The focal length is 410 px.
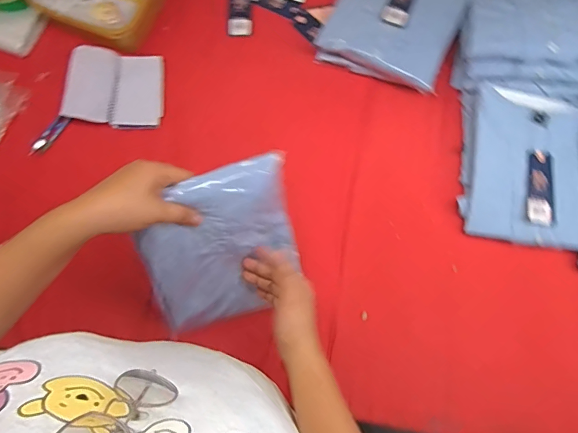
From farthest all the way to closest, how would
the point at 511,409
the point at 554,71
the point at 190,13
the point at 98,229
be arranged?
1. the point at 190,13
2. the point at 554,71
3. the point at 511,409
4. the point at 98,229

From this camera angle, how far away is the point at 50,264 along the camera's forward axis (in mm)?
446

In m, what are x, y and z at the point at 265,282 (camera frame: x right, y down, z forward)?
(-0.034, 0.095, 0.596)

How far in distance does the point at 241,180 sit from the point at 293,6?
0.467 meters

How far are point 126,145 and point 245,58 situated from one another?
10.64 inches

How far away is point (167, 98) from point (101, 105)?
0.114 metres

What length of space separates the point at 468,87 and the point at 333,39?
252 millimetres

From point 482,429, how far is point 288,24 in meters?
0.751

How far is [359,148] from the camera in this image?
744mm

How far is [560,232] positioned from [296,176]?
43.9 centimetres

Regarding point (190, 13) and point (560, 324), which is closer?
point (560, 324)

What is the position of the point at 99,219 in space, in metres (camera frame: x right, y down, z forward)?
(-0.208, 0.004, 0.456)

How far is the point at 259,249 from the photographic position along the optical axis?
60.2cm

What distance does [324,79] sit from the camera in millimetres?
764

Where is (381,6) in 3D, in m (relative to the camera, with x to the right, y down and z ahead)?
(0.166, -0.374, 0.738)

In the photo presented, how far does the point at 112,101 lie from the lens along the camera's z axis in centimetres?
73.0

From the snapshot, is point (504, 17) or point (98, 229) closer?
point (98, 229)

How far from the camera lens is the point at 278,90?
763 millimetres

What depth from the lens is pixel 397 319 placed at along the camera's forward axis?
658 millimetres

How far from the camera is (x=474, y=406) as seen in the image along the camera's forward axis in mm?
616

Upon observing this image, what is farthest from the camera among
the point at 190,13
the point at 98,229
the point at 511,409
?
the point at 190,13

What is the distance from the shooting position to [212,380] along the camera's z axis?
0.371 metres
